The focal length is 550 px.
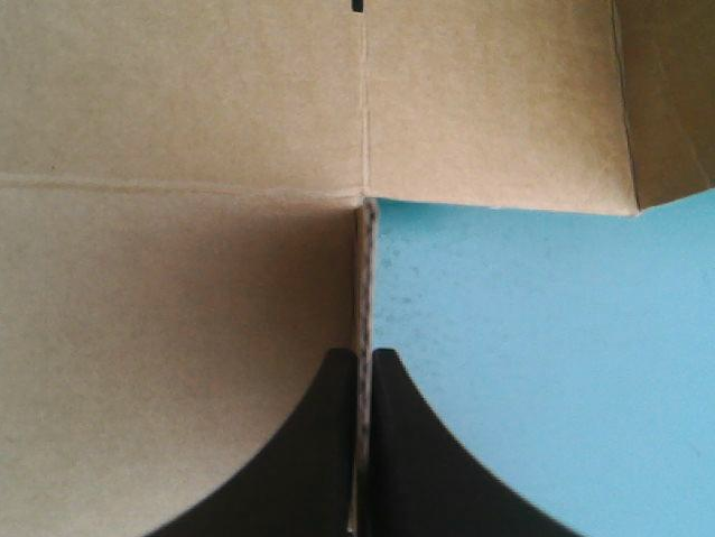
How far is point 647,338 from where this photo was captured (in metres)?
0.30

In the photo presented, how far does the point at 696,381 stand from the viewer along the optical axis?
0.31 metres

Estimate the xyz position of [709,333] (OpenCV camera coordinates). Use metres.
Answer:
(0.198, 0.036, 0.316)

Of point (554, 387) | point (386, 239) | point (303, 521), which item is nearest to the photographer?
point (303, 521)

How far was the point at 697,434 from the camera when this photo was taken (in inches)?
12.47

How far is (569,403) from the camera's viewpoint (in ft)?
0.92

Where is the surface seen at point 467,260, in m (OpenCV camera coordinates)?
(0.050, -0.004, 0.251)

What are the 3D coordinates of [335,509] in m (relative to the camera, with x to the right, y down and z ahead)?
(-0.003, 0.028, 0.067)

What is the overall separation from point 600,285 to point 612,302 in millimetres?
12

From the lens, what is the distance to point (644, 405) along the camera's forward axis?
0.985 ft

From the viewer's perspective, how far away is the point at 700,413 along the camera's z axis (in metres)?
0.32

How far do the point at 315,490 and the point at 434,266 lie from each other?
0.593 ft

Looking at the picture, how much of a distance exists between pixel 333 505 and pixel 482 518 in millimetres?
17

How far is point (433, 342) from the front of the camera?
0.812ft

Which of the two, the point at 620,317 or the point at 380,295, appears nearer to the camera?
the point at 380,295

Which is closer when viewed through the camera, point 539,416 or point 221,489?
point 221,489

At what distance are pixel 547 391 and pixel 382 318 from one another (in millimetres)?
98

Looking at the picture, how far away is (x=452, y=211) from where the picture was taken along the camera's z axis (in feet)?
0.81

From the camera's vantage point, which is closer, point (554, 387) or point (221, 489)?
point (221, 489)

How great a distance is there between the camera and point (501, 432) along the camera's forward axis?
0.870 ft

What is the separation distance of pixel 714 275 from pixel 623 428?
10.3cm

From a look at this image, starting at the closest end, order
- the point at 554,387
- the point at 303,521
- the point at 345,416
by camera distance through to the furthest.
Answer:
the point at 303,521 < the point at 345,416 < the point at 554,387

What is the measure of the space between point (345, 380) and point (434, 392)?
0.512ft
